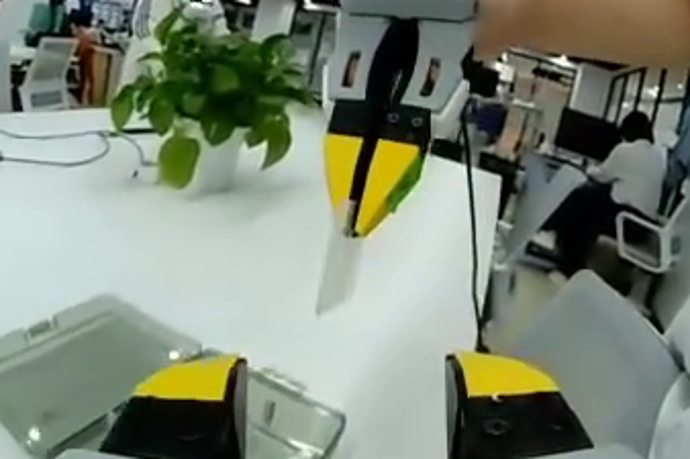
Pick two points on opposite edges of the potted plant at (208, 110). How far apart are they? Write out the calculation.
Physical span ≈ 27.5 cm
Endpoints: (165, 184), (251, 40)
Span in pixels = √((251 - 165)² + (184 - 40)²) = 168 px
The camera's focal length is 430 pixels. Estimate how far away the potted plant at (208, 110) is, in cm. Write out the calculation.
Distance from the camera = focal length · physical span / span in pixels = 430 · 27.5 / 168 = 70.4 cm
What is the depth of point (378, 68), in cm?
23.2
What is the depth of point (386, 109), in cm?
22.6
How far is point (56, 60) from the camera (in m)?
2.369
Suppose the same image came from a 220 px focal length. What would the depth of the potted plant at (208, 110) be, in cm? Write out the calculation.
Distance from the camera = focal length · physical span / span in pixels = 220 · 27.5 / 168 = 36.0 cm
